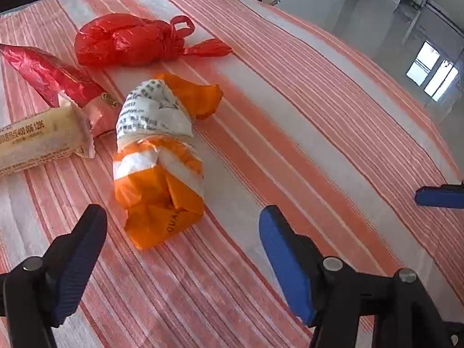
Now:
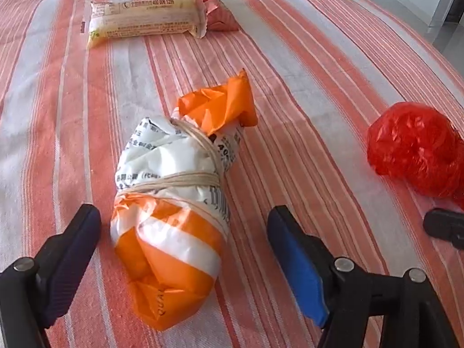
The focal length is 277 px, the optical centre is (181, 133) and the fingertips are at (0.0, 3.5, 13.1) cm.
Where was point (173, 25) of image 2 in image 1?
[52, 155]
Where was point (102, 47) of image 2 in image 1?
out of view
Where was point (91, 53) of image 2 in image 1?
out of view
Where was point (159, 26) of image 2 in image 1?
[35, 161]
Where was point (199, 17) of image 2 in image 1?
[83, 132]
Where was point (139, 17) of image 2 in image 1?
[7, 156]
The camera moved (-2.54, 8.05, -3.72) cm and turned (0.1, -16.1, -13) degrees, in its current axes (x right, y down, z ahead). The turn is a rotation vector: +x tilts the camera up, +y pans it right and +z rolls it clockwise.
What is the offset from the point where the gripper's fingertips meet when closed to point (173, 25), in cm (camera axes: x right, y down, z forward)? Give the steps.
In image 1: (52, 155)
Lens distortion: large, but it mostly cancels out here
Corrected for the turn = (52, 155) rotated by (-0.1, 16.1, 13) degrees = (136, 135)
Disparity in y = 135 - 25 = 110 px
Pixels from centre = 135 - 133 = 2 px
Depth = (focal length × move down - pixels from centre × move ahead) / disparity = (277 × 8.05 - 2 × (-3.72)) / 110 = (2229.85 - (-7.44)) / 110 = 2237.29 / 110 = 20.3 cm
Right of the camera ≈ -0.6 cm
Down from the camera ≈ -8.4 cm
Offset = (right, down, depth) - fingertips = (-0.6, -8.4, 20.3) - (0.0, 3.5, 13.1) = (-0.6, -11.9, 7.2) cm
If I closed now, would that point be between the fingertips? no
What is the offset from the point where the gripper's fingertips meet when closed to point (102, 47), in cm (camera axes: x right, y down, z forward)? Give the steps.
In image 1: out of view, so can't triangulate
Estimated depth ≈ 20.0 cm
Right of the camera ≈ -6.1 cm
Down from the camera ≈ -6.6 cm
Offset = (right, down, depth) - fingertips = (-6.1, -6.6, 20.0) - (0.0, 3.5, 13.1) = (-6.1, -10.1, 6.9) cm
If I closed now, would that point be between the fingertips? no
